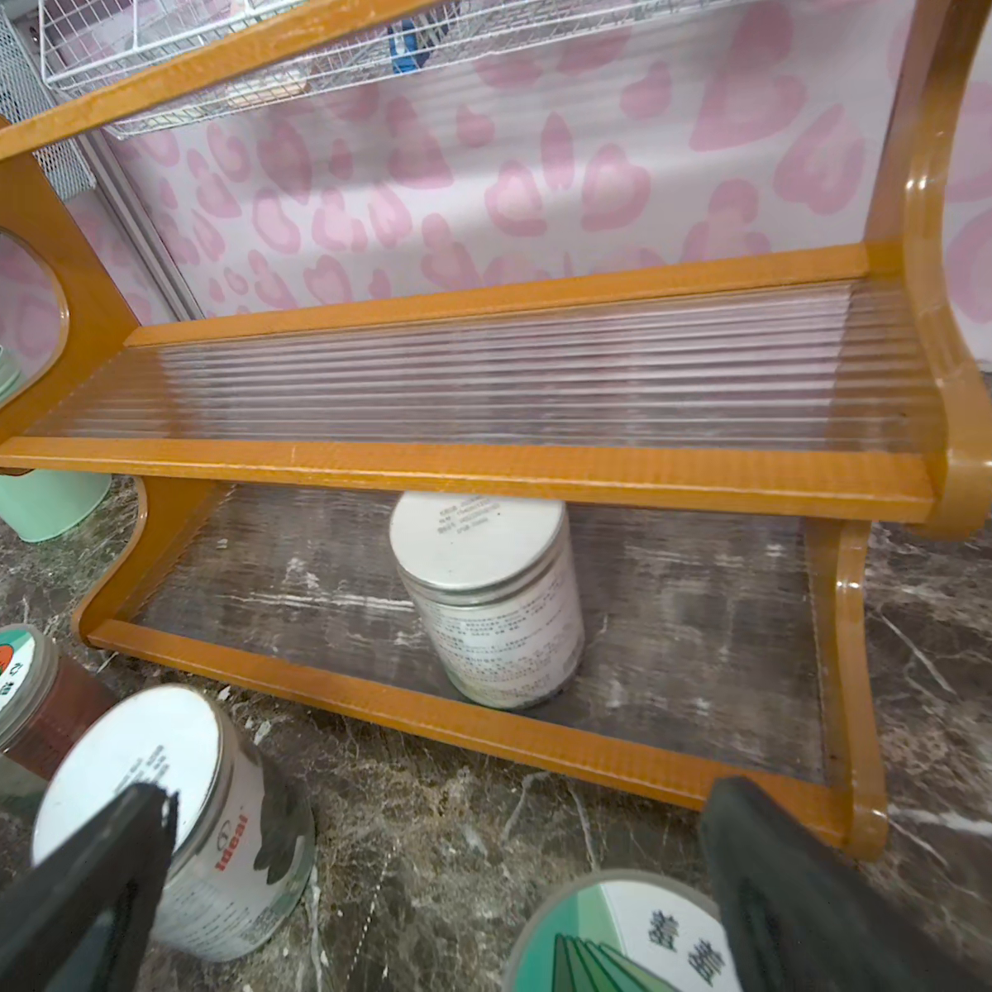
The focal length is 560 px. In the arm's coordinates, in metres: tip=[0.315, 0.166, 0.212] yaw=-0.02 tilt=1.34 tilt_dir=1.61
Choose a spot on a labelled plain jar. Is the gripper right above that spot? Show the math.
Labelled plain jar: pixel (482, 552)
Where the gripper would land: below the image
Error right in the image ≈ 0.000 m
Error up in the image ≈ 0.135 m
Image right, in the arm's axes = (cos(yaw), sin(yaw)) = (cos(-0.02), sin(-0.02)) = (1.000, -0.020)
Image up, in the arm's axes = (-sin(yaw), cos(yaw)) = (0.020, 1.000)
Move = error right * image right + error up * image up = 0.000 * (1.000, -0.020) + 0.135 * (0.020, 1.000) = (0.003, 0.135) m
Target = tip + move = (0.315, 0.166) + (0.003, 0.135) = (0.318, 0.301) m
Length of the move = sqrt(0.003^2 + 0.135^2) = 0.135 m
Lined up (within 0.02 m)? 0.135 >= 0.02, so no
